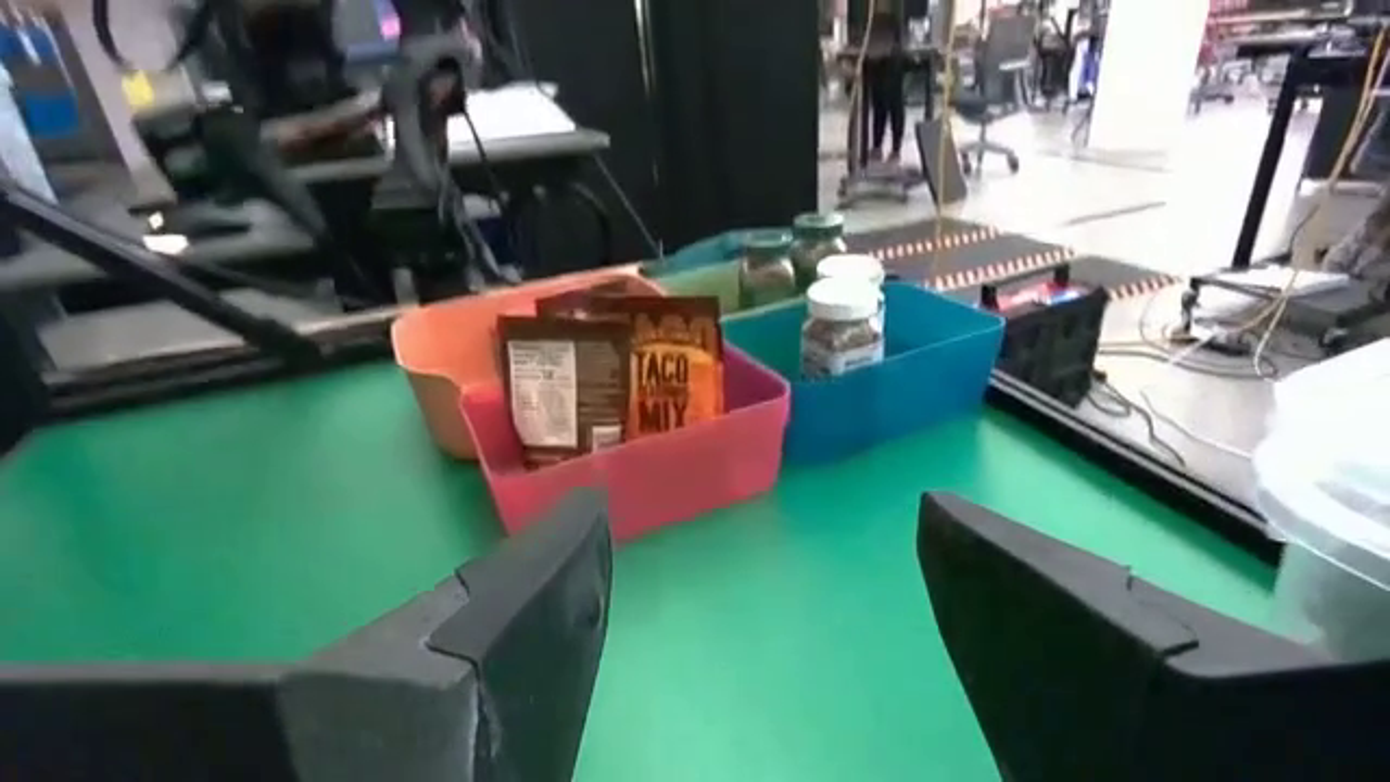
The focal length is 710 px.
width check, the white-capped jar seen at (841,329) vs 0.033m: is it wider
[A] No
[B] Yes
[B]
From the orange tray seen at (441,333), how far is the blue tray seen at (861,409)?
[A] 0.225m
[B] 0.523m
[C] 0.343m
[C]
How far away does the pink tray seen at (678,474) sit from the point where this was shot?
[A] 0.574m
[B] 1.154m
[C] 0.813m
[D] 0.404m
[D]
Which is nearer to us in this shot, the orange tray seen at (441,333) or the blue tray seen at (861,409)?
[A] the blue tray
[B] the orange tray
[A]
